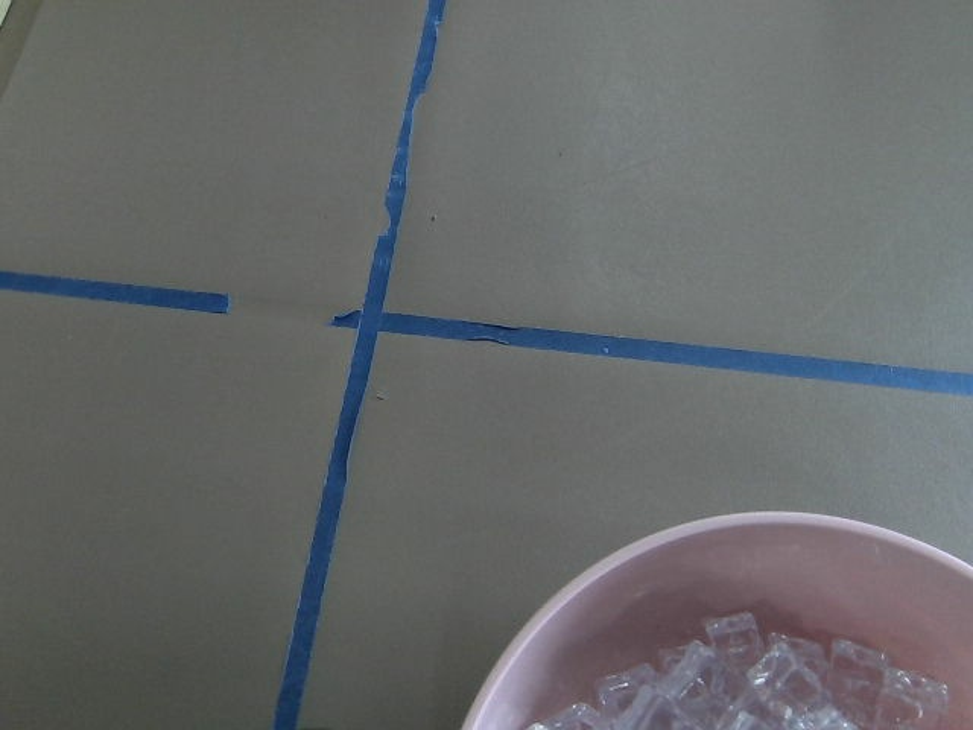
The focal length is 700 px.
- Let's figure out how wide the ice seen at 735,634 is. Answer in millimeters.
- approx. 18 millimeters
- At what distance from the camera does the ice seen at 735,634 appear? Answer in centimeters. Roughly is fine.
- approx. 26 centimeters
